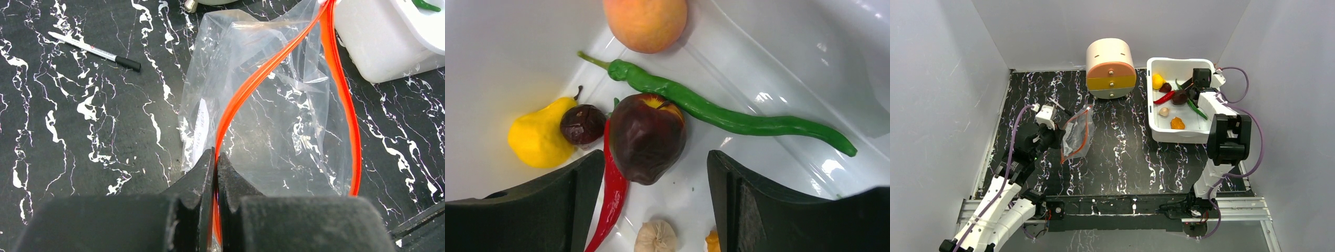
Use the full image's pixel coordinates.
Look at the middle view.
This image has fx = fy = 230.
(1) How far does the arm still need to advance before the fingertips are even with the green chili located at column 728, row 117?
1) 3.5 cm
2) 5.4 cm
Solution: 2) 5.4 cm
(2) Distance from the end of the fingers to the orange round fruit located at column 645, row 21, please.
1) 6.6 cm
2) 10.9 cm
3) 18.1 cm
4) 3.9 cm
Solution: 2) 10.9 cm
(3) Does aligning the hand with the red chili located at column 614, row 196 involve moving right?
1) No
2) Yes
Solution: 1) No
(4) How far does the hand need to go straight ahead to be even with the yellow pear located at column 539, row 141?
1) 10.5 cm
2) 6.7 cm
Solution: 2) 6.7 cm
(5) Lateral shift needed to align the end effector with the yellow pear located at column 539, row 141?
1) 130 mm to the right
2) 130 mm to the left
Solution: 2) 130 mm to the left
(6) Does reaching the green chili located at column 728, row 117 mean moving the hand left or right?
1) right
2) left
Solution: 1) right
